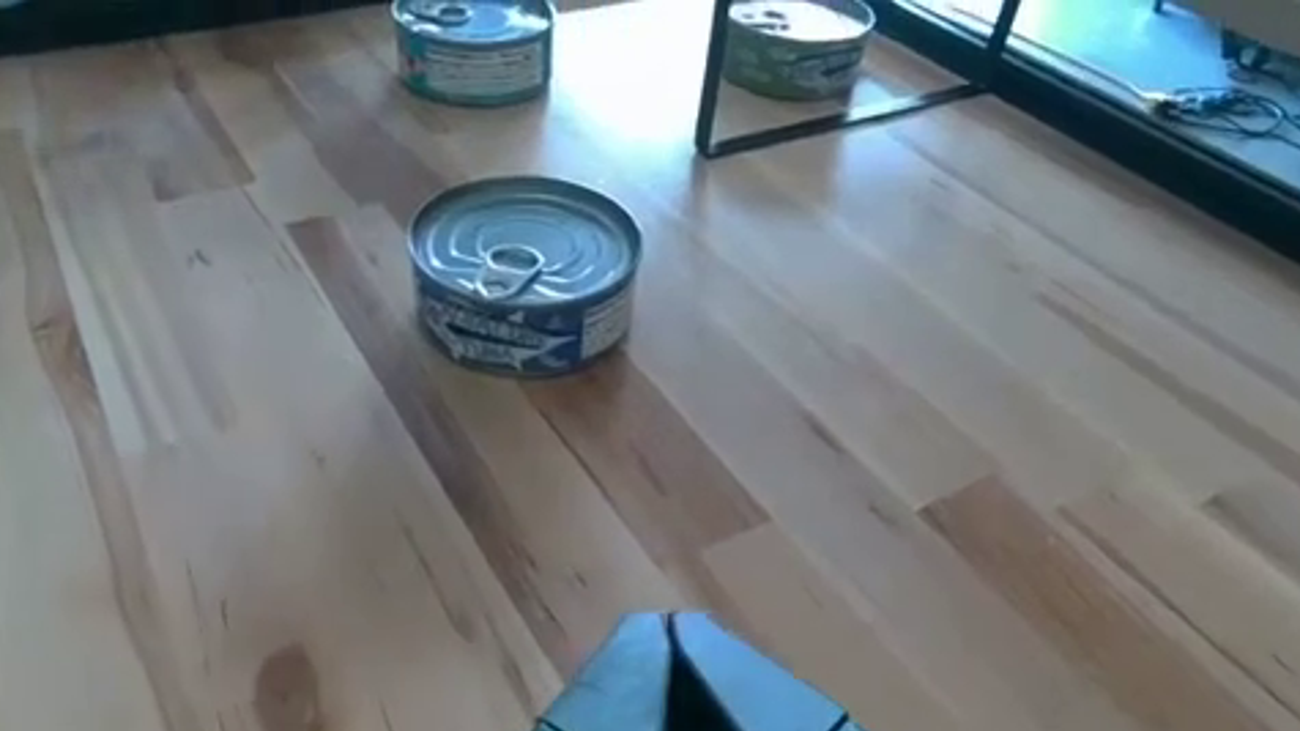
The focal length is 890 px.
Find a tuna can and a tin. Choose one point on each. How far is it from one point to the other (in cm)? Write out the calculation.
Tuna can: at (524, 242), depth ≈ 32.4 cm
Tin: at (797, 39), depth ≈ 47.1 cm
Difference in the image plane ≈ 20.2 cm
Depth difference = 47.1 − 32.4 = 14.7 cm
Total distance = √(difference in the image plane² + depth difference²) = √(20.2² + 14.7²) = 25.0 cm
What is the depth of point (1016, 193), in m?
0.440
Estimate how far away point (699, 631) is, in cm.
9.7
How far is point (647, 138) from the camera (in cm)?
45.2
